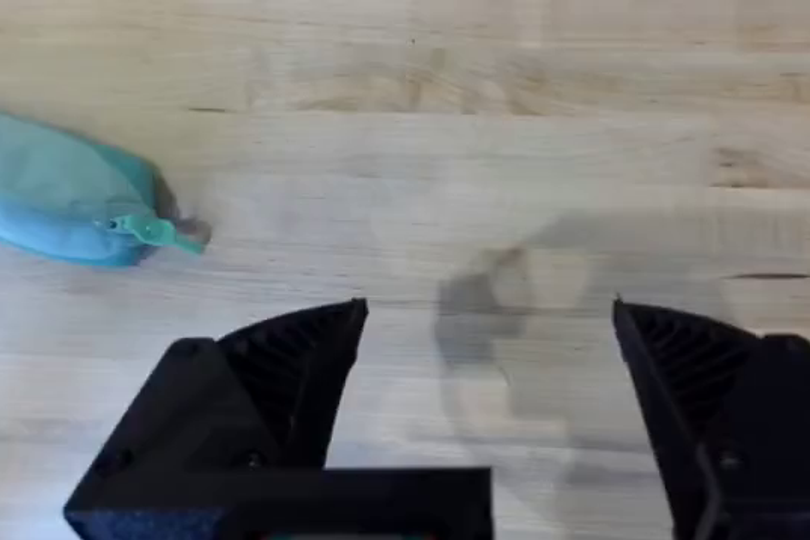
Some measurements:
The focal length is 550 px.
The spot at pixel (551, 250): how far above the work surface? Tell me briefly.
It's 0 mm up.
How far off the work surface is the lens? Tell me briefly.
The camera is at 376 mm.
